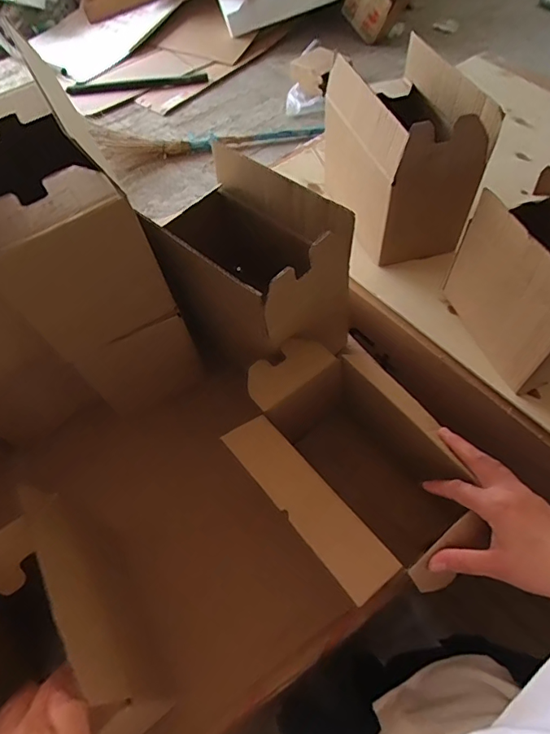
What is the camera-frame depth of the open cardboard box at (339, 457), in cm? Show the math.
Edges: (260, 360), (445, 587)
Real span across the view ~ 30.2 cm
Span in pixels = sqrt((445 - 260)**2 + (587 - 360)**2) = 293 px
Focal length ~ 470 px
Depth = focal length * real span / span in pixels = 470 * 30.2 / 293 = 48.4 cm
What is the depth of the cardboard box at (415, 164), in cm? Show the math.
Edges: (412, 33), (412, 261)
Real span across the view ~ 34.3 cm
Span in pixels = 261 - 33 = 228 px
Depth = focal length * real span / span in pixels = 470 * 34.3 / 228 = 70.7 cm
